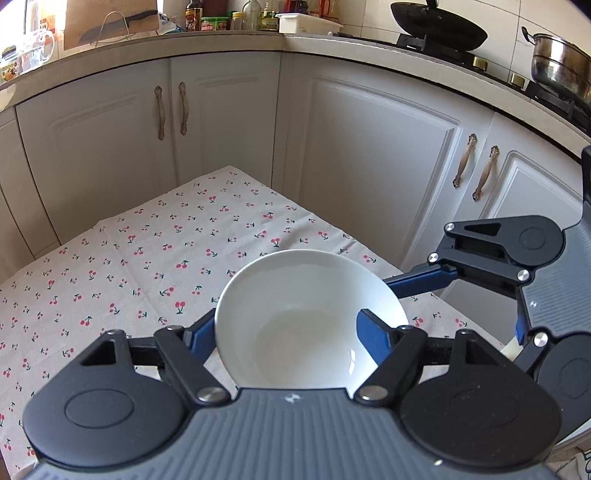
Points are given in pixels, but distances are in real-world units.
Judging from the image, how far is pixel (243, 190) from pixel (174, 142)? About 0.33 meters.
Which one is deeper in the image, pixel (293, 49) or pixel (267, 127)? Pixel (267, 127).
How distant is pixel (221, 329) from pixel (293, 49)? About 0.78 meters.
closer to camera: pixel (502, 91) or pixel (174, 142)? Pixel (502, 91).
